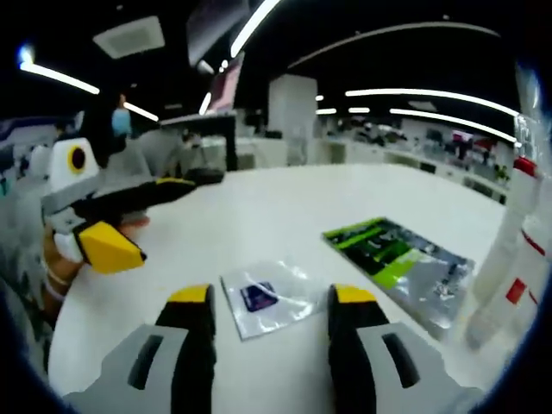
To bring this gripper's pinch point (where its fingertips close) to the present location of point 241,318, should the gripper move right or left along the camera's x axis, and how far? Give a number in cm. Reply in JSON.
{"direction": "left", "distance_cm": 3.1}

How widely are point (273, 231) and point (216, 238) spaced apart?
6.3 cm

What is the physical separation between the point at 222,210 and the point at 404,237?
0.241 metres

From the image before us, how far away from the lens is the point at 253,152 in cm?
184.4

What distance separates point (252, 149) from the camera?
1.835 meters

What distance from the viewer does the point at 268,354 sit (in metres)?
0.076

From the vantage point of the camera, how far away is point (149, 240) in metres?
0.177

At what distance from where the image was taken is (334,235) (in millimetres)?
190

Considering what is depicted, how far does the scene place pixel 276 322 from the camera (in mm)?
98

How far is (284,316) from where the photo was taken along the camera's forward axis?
0.102 m

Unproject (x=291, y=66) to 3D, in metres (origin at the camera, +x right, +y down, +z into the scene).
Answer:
(0.437, -3.362, 3.454)

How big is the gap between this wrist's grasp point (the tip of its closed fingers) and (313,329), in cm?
4.3

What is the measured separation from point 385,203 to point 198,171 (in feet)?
1.281

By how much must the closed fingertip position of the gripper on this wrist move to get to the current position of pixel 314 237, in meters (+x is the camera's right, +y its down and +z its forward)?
(0.033, -0.022, 0.063)

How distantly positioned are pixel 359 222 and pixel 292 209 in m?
0.094

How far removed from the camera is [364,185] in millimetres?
384

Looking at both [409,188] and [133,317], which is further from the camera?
[409,188]

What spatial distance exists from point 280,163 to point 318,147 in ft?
5.322

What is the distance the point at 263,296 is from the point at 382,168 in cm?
70.1

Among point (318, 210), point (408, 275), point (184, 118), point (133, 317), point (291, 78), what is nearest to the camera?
point (133, 317)

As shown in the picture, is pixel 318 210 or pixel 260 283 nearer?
pixel 260 283

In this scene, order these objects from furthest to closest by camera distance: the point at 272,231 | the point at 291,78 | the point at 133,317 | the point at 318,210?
the point at 291,78 > the point at 318,210 > the point at 272,231 > the point at 133,317

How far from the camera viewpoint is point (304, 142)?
3.485 metres

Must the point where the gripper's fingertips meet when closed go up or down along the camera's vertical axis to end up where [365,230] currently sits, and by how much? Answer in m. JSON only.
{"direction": "up", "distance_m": 0.027}

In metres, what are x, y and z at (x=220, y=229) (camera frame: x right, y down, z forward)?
(-0.061, 0.027, 0.205)

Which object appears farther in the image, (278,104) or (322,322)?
(278,104)

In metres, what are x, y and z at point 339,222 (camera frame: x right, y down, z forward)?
(0.083, 0.020, 0.220)
